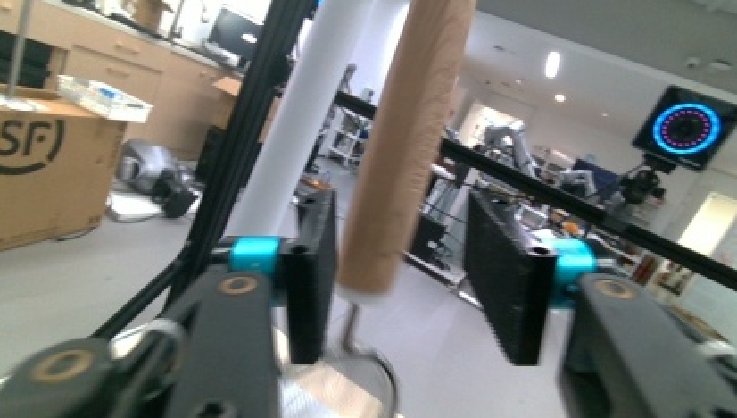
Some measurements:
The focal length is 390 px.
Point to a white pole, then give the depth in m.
(318, 100), 0.15 m
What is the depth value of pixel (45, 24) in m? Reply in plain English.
In this image, the depth of pixel (45, 24) is roughly 1.89 m.
